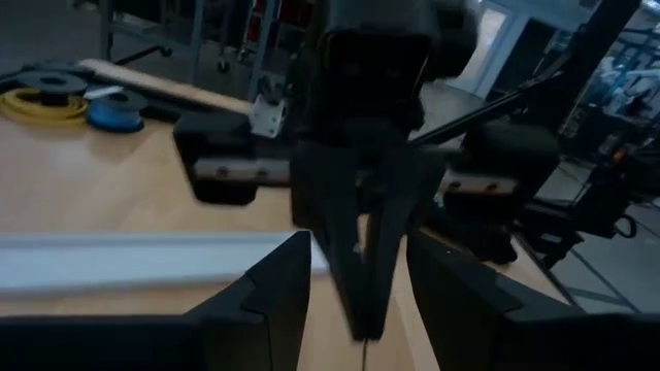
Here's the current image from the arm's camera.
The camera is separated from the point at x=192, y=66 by 249.7 cm.
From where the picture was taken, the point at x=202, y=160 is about 16.9 cm away.
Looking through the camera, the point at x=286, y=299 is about 7.0 cm away.
